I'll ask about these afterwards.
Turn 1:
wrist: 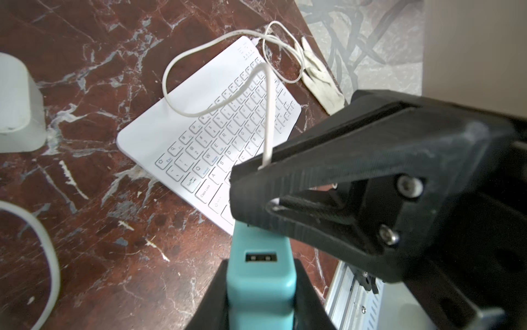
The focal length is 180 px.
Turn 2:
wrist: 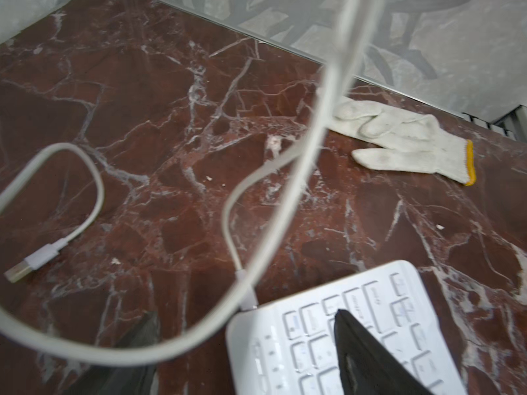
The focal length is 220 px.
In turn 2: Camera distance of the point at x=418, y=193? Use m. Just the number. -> 0.272
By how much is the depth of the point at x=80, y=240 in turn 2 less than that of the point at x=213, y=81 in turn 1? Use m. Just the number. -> 0.076
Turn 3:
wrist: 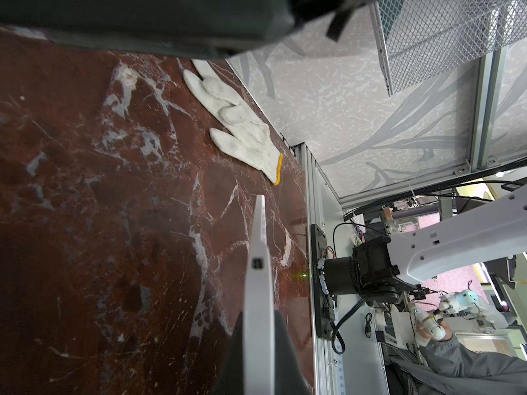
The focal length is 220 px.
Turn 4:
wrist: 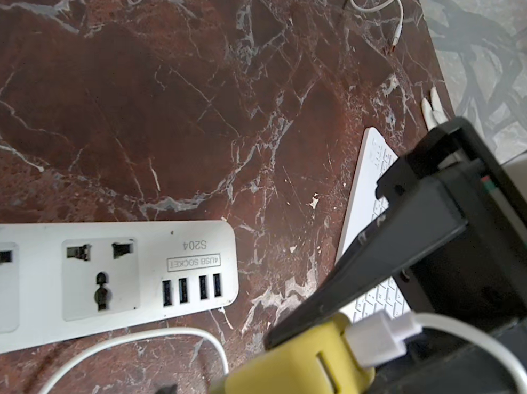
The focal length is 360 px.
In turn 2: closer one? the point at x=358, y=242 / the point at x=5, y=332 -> point at x=5, y=332
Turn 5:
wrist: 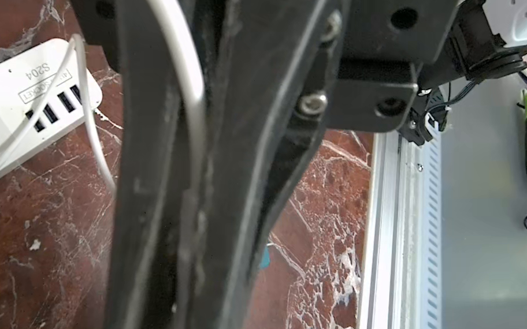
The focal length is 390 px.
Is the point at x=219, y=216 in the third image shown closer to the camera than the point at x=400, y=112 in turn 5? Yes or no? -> no
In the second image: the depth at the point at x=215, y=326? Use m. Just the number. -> 0.161
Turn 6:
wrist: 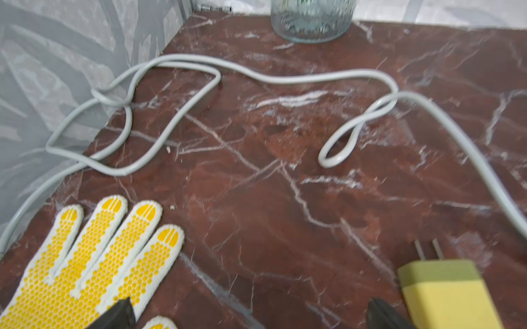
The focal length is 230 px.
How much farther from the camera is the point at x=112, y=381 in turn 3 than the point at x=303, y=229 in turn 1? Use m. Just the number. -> 0.055
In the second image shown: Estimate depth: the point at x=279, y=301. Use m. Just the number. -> 0.143
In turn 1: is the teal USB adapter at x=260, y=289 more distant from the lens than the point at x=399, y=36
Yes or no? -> no
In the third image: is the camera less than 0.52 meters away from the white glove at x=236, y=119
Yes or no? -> yes
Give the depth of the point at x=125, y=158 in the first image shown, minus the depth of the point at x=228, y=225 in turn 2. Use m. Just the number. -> -0.037
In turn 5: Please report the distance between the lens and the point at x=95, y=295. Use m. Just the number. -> 0.236
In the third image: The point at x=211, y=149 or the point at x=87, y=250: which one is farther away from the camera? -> point at x=211, y=149
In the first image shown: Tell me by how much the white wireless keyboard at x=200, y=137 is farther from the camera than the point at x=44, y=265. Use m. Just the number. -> 0.086
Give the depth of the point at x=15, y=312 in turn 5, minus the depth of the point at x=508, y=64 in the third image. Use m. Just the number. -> -0.206
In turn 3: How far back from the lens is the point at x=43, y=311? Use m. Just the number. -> 0.115
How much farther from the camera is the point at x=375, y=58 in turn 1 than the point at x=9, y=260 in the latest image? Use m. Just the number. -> 0.307
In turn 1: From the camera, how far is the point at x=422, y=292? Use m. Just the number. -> 0.072
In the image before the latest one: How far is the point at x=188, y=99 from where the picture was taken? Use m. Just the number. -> 0.061
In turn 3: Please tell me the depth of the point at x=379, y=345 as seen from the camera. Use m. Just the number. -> 0.739
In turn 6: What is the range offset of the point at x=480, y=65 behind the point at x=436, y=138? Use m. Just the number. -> 0.060
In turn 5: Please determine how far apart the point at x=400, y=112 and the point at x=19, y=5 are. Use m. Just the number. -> 0.252
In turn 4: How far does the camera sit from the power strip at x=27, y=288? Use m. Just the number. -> 0.157
